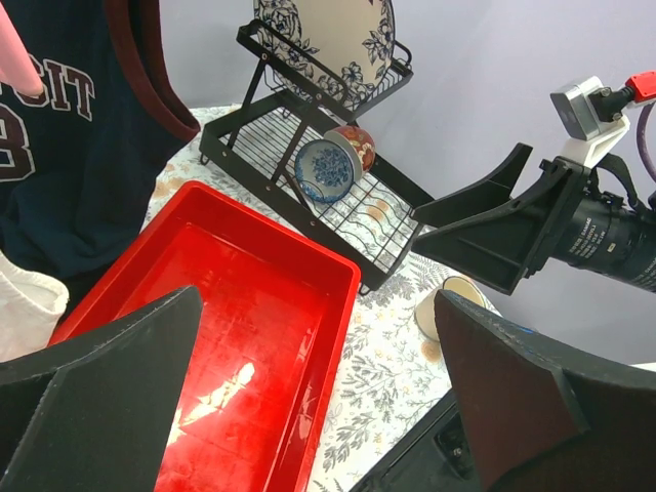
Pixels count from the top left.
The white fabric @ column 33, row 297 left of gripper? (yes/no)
yes
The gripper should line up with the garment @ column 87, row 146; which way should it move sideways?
left
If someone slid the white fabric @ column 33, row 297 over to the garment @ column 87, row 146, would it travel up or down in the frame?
up
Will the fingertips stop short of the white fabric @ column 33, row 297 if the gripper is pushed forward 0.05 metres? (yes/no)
yes
